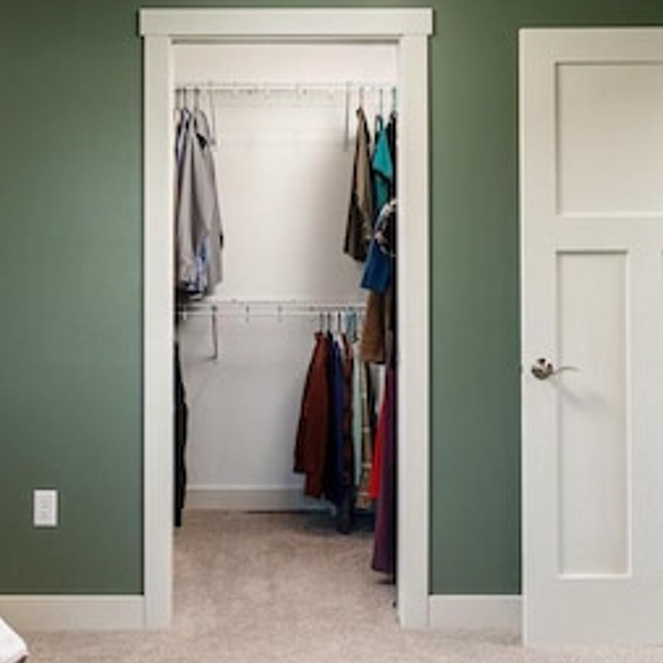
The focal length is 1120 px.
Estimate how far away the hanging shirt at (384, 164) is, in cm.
485.9
